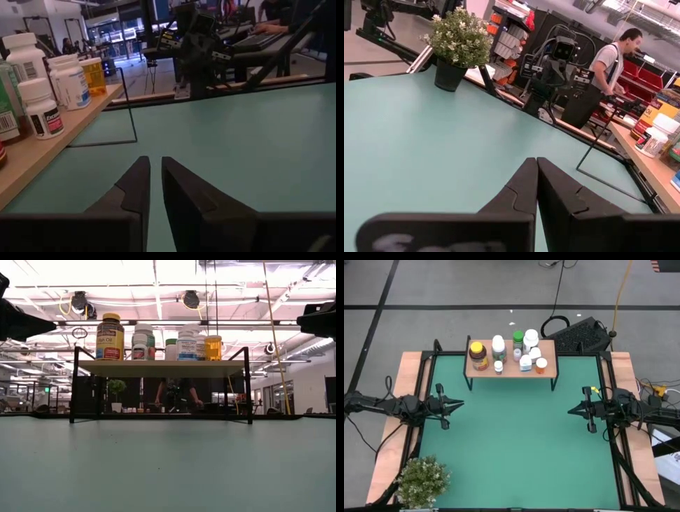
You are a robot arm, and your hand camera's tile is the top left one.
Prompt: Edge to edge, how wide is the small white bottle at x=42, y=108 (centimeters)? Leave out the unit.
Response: 3.5

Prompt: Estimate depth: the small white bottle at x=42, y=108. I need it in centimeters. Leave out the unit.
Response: 25.9

